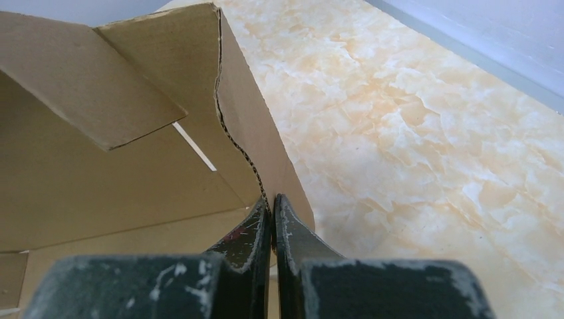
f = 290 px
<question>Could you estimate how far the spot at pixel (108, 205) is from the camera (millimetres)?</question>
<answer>around 242 millimetres</answer>
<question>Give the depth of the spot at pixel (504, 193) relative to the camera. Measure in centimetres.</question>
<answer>around 22.0 centimetres</answer>
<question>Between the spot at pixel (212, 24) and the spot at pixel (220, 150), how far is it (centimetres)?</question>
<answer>around 8.9 centimetres</answer>
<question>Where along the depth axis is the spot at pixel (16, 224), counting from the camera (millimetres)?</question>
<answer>around 258 millimetres</answer>
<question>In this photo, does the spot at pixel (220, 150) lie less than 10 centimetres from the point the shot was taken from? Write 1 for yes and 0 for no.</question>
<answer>0</answer>
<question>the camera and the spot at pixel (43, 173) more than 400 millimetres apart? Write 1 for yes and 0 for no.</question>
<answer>0</answer>
